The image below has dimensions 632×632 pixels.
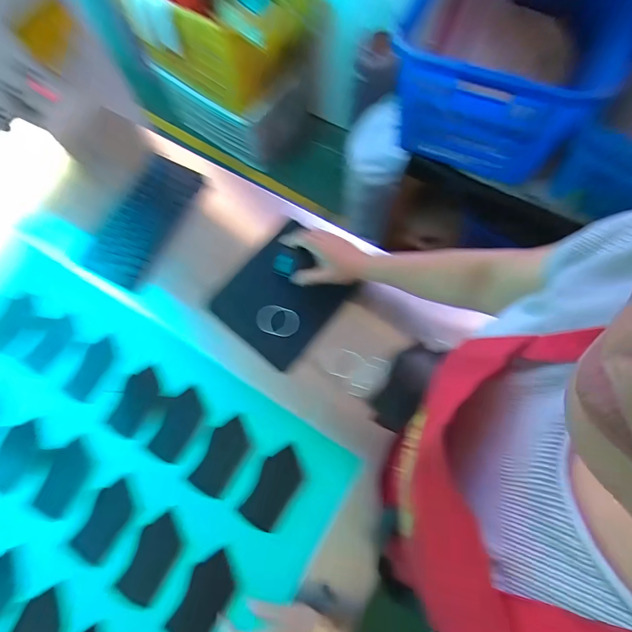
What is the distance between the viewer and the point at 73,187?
0.841 m

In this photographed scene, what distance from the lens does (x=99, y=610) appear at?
1.709 feet

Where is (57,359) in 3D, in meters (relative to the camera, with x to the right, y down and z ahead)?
(-0.487, 0.082, 0.652)

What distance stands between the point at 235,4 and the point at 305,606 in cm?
190.2

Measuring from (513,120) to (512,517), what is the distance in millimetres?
781

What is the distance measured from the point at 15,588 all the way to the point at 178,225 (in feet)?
2.173

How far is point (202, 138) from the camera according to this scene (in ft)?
5.847

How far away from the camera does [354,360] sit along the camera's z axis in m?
0.601

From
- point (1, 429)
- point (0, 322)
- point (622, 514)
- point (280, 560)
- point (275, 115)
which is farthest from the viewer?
point (275, 115)

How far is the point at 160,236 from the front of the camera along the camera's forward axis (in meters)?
0.695

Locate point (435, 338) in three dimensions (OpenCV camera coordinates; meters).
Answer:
(0.212, 0.040, 0.615)

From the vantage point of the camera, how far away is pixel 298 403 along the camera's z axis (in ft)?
1.921

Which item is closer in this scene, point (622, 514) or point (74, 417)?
point (622, 514)

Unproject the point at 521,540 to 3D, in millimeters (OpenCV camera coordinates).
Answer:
(120, 131, 202)

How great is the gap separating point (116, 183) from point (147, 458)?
27.40 inches

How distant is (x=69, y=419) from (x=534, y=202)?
3.586 ft

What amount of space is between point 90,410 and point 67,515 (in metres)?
0.166

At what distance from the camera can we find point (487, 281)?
45.3cm

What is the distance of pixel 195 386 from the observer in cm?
61.7

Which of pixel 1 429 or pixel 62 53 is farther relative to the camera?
pixel 62 53

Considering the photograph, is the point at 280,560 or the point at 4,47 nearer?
the point at 280,560

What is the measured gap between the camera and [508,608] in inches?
7.50

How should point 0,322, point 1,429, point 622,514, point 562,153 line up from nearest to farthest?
point 622,514 < point 1,429 < point 0,322 < point 562,153
